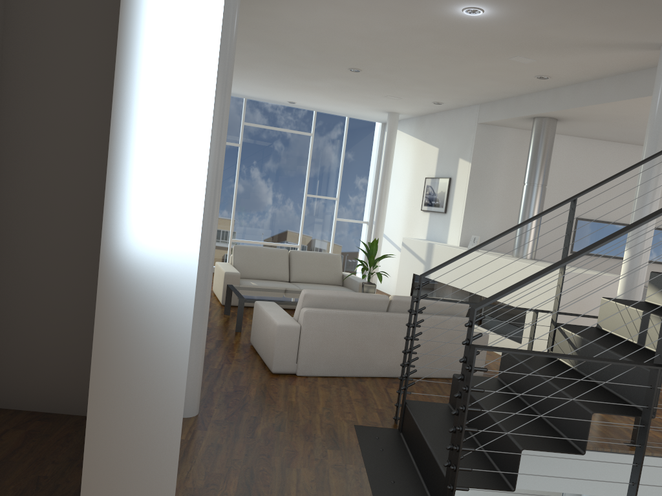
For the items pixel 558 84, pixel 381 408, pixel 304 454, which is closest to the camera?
pixel 304 454

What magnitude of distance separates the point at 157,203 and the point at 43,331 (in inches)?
86.9

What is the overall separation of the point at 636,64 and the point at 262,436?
12.0ft

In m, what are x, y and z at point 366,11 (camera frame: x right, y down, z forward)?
(0.23, -1.63, 3.71)

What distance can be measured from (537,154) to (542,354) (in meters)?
3.89

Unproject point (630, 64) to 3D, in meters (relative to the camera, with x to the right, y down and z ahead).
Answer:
(2.18, -1.44, 4.16)

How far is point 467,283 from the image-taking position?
5.64 metres

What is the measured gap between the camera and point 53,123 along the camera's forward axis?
258 cm

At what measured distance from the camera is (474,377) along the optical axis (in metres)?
3.02

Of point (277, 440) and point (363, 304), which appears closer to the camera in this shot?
point (277, 440)

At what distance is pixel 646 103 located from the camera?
4.39 meters

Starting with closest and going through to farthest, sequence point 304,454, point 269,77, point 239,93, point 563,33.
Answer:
1. point 304,454
2. point 563,33
3. point 269,77
4. point 239,93

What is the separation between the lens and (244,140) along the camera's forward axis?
7.86 metres

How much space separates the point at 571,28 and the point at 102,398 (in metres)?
3.68

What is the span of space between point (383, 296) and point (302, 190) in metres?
4.53

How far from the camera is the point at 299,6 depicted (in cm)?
379

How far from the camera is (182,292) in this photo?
84 centimetres

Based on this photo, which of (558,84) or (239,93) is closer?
(558,84)

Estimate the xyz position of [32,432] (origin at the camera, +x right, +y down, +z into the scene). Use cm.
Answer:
(-130, 74, 250)

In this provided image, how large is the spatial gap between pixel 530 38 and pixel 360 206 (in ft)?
15.9

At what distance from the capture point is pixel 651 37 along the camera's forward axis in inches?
140

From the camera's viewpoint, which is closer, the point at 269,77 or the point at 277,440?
the point at 277,440

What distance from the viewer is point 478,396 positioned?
2.69 meters
